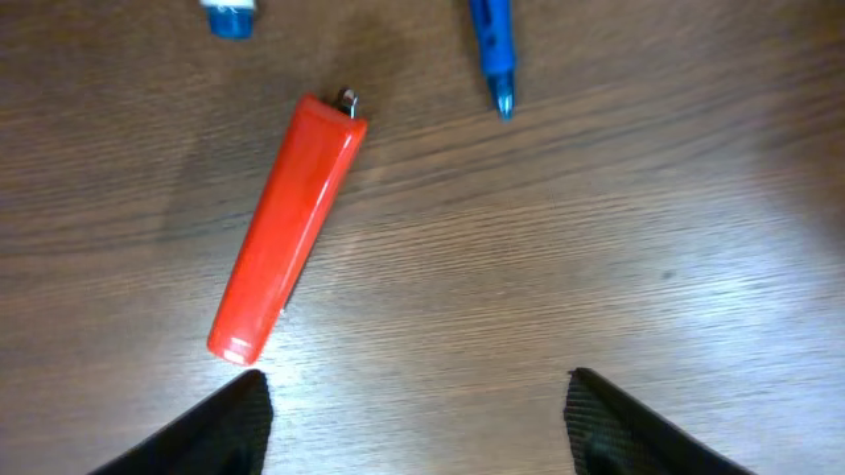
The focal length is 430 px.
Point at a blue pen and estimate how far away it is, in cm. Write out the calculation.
Pixel: (497, 31)
Endpoints: (480, 61), (515, 57)
Span in the image = √((515 - 480)² + (61 - 57)²) = 35 px
Actual span ≈ 1.1 cm
Distance from the camera = focal length · actual span / span in the image = 430 · 1.1 / 35 = 13.5 cm
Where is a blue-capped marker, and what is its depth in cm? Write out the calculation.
Pixel: (233, 24)
Endpoints: (207, 19), (252, 19)
Span in the image = 252 - 207 = 45 px
Actual span ≈ 1.4 cm
Distance from the camera = focal length · actual span / span in the image = 430 · 1.4 / 45 = 13.4 cm
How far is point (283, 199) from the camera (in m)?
0.14
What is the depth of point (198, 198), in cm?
17.8
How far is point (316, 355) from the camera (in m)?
0.21
